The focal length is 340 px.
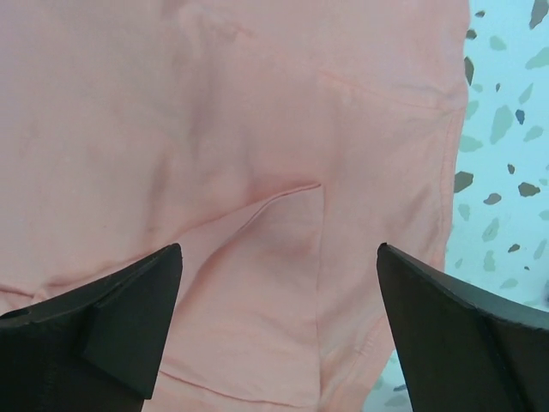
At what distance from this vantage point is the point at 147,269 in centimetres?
11.1

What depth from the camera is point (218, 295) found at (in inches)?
9.80

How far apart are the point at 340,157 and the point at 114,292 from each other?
177 millimetres

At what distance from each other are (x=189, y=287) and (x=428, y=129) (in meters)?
0.204

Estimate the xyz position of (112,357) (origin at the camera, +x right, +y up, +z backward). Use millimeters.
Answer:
(-45, -39, -88)

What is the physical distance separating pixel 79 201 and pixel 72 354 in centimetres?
17.8

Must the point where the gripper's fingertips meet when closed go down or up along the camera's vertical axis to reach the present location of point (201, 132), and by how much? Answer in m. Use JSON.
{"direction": "up", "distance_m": 0.069}

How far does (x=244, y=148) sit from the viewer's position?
22.4cm

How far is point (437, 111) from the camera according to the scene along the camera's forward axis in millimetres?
233

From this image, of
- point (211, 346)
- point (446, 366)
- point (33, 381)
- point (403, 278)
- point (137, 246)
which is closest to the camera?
point (33, 381)

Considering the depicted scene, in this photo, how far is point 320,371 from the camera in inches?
10.89

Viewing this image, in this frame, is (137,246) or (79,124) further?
(137,246)

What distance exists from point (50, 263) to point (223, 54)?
0.598 feet

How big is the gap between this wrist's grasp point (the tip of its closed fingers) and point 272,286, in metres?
0.110

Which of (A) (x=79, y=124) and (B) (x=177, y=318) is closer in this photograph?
(A) (x=79, y=124)

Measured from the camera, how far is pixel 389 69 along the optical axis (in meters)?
0.223

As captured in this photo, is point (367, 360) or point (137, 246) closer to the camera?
point (137, 246)

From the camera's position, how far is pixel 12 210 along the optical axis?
21.7 centimetres

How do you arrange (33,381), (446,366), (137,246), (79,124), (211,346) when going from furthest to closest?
1. (211,346)
2. (137,246)
3. (79,124)
4. (446,366)
5. (33,381)

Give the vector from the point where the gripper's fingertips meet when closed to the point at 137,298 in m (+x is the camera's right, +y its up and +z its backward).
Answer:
(-0.043, -0.009, 0.046)

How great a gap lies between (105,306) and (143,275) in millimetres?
23

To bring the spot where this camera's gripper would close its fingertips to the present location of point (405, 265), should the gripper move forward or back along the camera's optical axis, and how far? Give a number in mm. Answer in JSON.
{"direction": "back", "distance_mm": 34}

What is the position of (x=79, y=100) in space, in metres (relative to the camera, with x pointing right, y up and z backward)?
(-0.125, 0.068, -0.206)

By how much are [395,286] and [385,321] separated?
16.4 cm

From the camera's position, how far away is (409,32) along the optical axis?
0.218m

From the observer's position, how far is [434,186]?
0.811 ft

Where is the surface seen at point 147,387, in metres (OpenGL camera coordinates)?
(-0.045, -0.058, -0.111)
